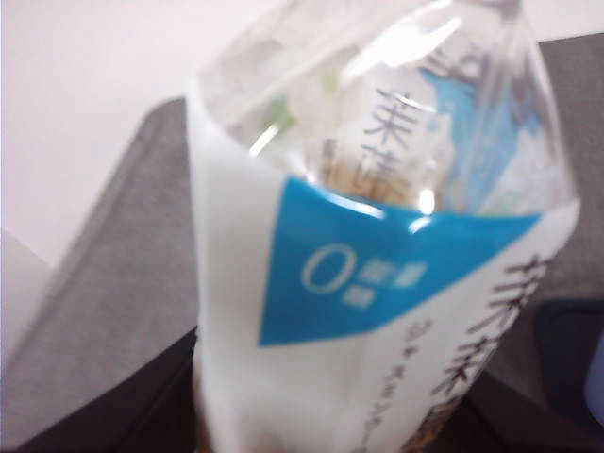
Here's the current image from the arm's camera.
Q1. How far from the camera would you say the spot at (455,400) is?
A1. Around 0.083 meters

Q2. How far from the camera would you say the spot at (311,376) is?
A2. Around 0.060 meters

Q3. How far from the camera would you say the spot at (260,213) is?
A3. Around 0.065 meters

